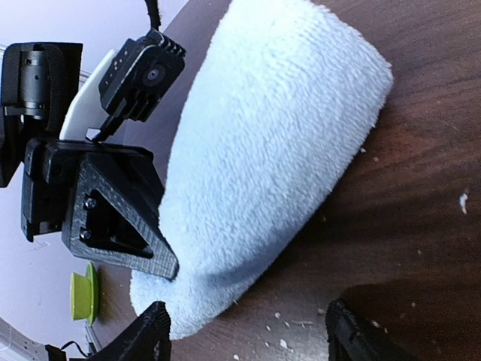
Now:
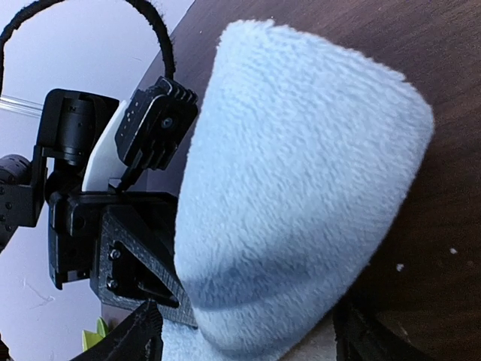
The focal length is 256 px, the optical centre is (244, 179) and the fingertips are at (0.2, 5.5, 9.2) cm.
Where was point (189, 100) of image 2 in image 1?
[177, 54]
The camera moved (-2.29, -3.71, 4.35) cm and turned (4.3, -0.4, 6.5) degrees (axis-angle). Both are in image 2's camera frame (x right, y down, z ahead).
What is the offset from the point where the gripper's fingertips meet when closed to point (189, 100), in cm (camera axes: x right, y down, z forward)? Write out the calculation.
Match in image 1: (177, 54)
Lens distortion: too large to triangulate
Depth by eye ~ 14.1 cm
Right of the camera ~ -3.2 cm
Down from the camera ~ -4.6 cm
From the fingertips = (right, down, depth) - fingertips = (-3.2, -4.6, 14.1) - (0.2, 5.5, 9.2) = (-3.4, -10.1, 4.9) cm
If I closed now, would that point be between the fingertips? no
